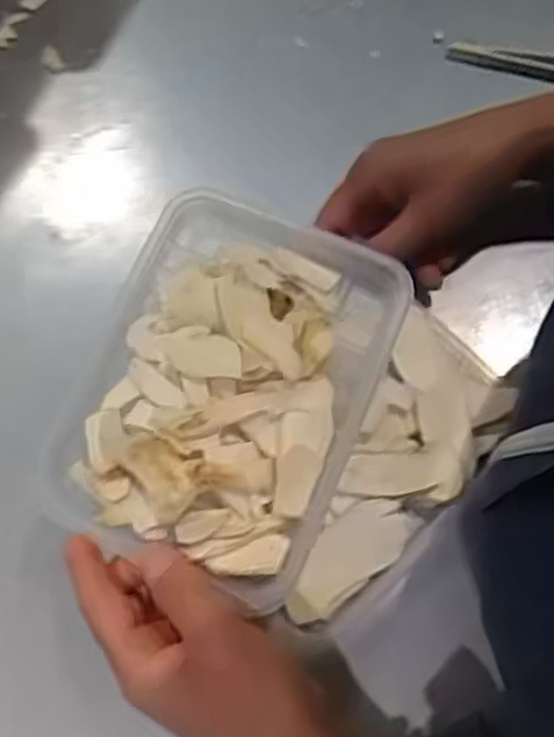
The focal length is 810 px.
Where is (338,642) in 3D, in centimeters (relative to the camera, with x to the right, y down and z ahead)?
(3.1, 14.0, 42.9)

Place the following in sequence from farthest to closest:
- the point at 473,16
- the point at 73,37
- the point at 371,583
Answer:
the point at 73,37
the point at 473,16
the point at 371,583

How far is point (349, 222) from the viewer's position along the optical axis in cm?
48.0

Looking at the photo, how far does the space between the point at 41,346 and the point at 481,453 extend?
10.77 inches

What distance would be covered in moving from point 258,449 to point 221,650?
9.4 cm

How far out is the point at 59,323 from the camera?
1.691 ft

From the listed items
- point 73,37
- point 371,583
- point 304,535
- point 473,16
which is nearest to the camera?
point 304,535

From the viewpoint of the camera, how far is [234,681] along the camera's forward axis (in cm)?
34.1

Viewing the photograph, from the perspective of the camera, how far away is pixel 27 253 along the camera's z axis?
52.3 centimetres

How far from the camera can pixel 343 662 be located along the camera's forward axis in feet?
1.399

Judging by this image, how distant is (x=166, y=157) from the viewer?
1.835 feet

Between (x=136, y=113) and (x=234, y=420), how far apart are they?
11.05 inches

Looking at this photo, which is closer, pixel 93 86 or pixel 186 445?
pixel 186 445

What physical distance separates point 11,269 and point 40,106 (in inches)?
5.12

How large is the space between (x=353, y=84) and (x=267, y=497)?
33.3 cm

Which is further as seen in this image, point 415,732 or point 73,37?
point 73,37

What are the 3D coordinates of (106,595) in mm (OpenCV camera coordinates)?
(-77, 102, 370)

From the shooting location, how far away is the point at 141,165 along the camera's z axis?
551 mm

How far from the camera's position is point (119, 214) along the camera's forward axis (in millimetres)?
544

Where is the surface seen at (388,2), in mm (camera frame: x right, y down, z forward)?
(82, -268, 581)

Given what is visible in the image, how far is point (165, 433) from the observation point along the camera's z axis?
15.44 inches

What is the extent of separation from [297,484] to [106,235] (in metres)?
0.241

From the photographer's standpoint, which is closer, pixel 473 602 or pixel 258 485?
pixel 258 485
